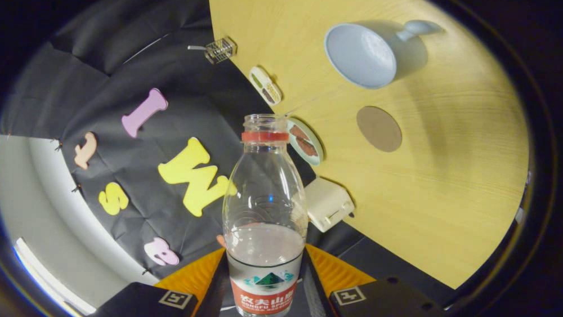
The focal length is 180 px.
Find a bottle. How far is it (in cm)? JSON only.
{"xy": [263, 209], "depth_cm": 10.2}
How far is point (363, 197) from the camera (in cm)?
51.0
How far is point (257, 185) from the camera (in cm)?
10.4
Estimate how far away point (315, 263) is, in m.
0.104
